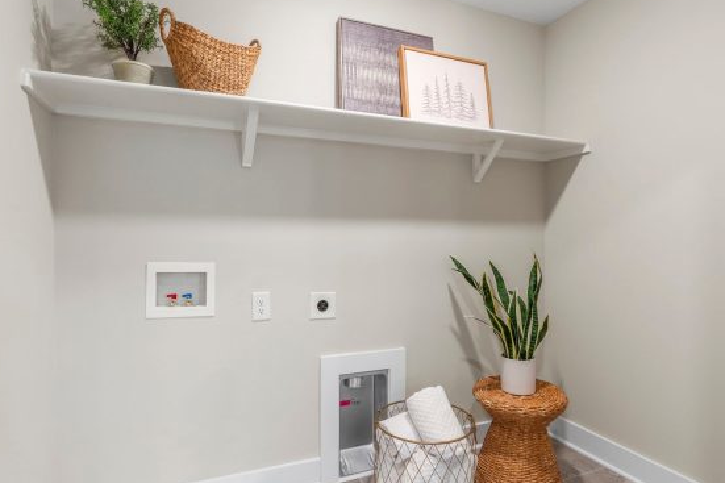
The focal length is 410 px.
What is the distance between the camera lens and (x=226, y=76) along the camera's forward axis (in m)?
1.33

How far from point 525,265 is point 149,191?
1690mm

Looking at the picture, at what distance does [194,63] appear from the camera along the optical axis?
1.29 meters

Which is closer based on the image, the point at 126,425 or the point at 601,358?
the point at 126,425

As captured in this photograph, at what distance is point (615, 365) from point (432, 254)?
0.90 m

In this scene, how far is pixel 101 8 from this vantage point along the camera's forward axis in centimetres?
119

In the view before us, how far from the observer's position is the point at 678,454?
1530 millimetres

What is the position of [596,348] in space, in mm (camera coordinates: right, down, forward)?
(1040, 473, 1839)

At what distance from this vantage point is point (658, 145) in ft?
5.24

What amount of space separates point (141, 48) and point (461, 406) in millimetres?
1887

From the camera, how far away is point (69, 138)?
4.36 feet

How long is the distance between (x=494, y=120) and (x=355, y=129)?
29.9 inches

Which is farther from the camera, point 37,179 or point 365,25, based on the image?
point 365,25

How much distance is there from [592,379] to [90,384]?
199cm

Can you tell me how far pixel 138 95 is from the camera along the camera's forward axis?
1256mm

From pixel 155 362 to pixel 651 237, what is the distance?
1.90 meters

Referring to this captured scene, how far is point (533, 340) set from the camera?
1612 mm

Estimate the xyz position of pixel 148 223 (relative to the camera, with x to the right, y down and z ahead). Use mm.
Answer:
(-734, -63, 1416)

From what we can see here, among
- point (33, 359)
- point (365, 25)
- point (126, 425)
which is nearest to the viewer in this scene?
point (33, 359)

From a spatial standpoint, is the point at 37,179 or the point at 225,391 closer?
the point at 37,179

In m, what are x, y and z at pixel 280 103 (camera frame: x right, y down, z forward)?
(-0.26, -0.44, 1.33)

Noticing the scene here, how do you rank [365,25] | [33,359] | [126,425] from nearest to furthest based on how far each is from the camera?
[33,359] < [126,425] < [365,25]

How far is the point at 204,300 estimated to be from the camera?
1483mm
